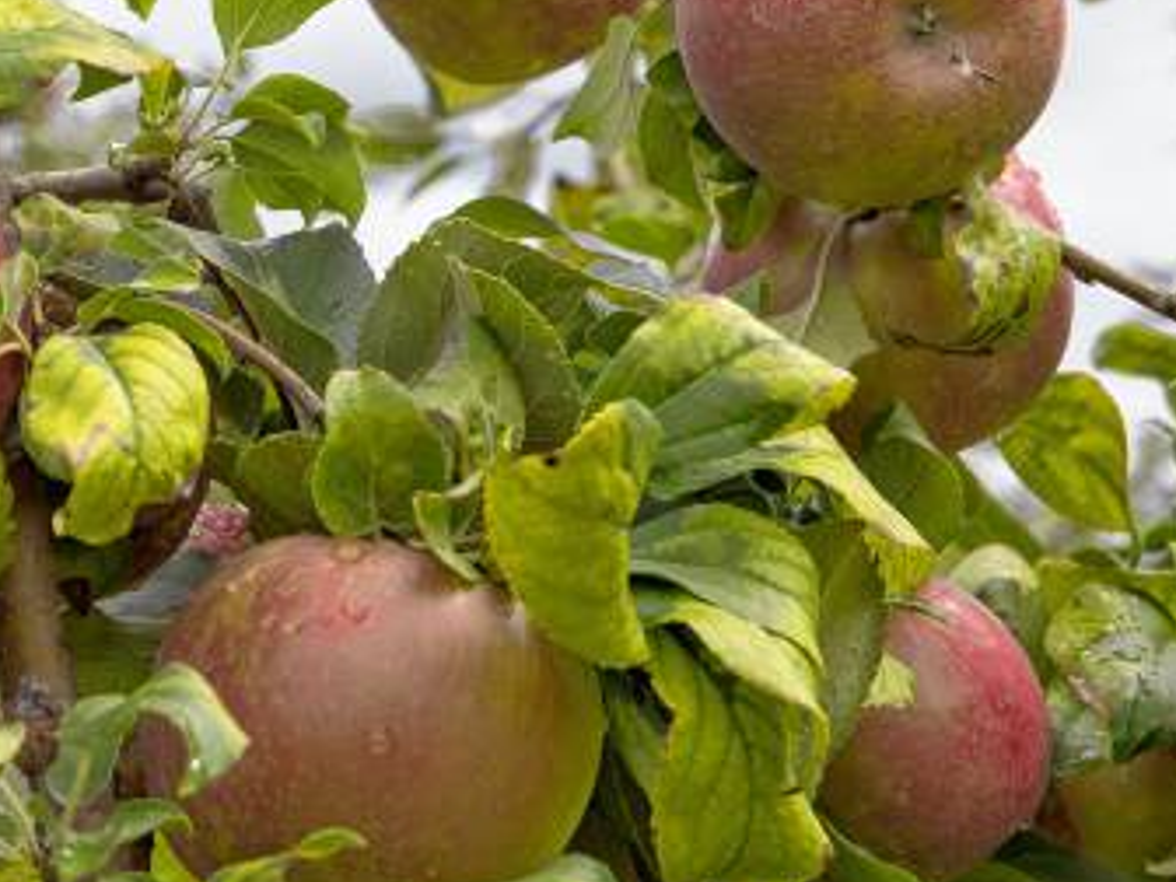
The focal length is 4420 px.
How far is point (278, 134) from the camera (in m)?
0.881
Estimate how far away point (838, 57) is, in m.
0.896
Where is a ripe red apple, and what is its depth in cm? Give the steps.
Pixel: (379, 722)
Edge pixels: (162, 656), (589, 789)
Span in the image = sqrt((589 - 162)**2 + (789 - 656)**2) = 447 px
True span ~ 8.1 cm
Distance from the camera = focal length * true span / span in the image = 4420 * 8.1 / 447 = 80.1 cm
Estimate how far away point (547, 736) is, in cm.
80.4
